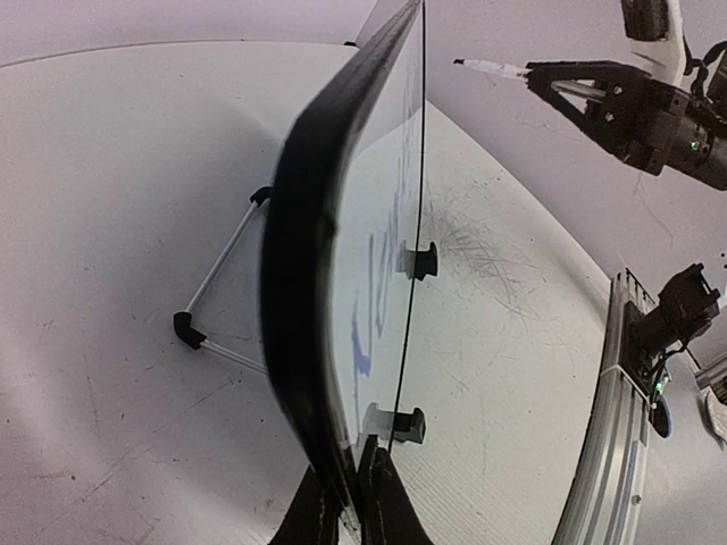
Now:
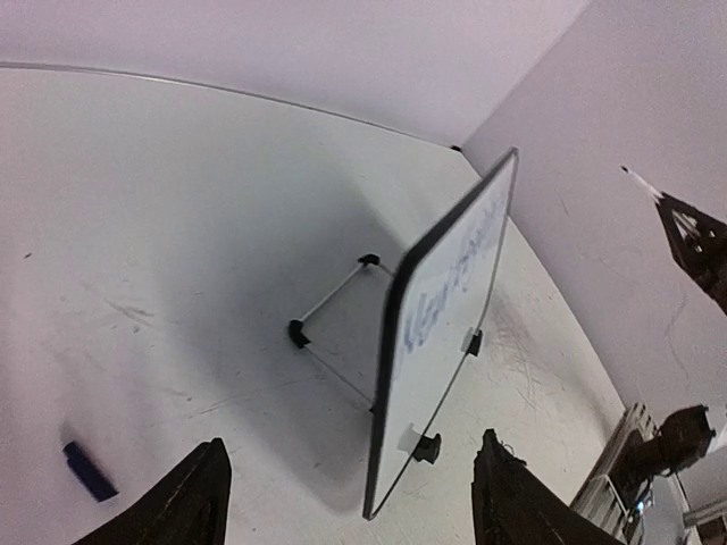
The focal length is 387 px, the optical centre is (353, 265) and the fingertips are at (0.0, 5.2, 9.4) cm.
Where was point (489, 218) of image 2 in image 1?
[408, 97]
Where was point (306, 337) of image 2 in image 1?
[199, 332]
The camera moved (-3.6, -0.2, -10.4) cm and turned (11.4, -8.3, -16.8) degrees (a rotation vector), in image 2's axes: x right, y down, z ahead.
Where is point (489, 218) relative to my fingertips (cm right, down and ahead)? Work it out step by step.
In image 1: (408, 97)
Lens distortion: too large to triangulate
Depth by eye: about 27.3 cm
Right of the camera: about 10.0 cm
Down from the camera: about -3.5 cm
Offset = (right, down, depth) - fingertips = (10.0, -3.5, 27.3) - (0.0, 5.2, 9.4) = (10.0, -8.7, 17.9) cm
Between the fingers? no
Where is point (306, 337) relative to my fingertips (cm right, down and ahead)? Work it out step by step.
In image 1: (199, 332)
Lens distortion: too large to triangulate
Depth by eye: about 33.0 cm
Right of the camera: about -4.1 cm
Down from the camera: about 6.3 cm
Offset = (right, down, depth) - fingertips = (-4.1, 6.3, 33.0) - (0.0, 5.2, 9.4) = (-4.1, 1.1, 23.6) cm
Between the fingers? no
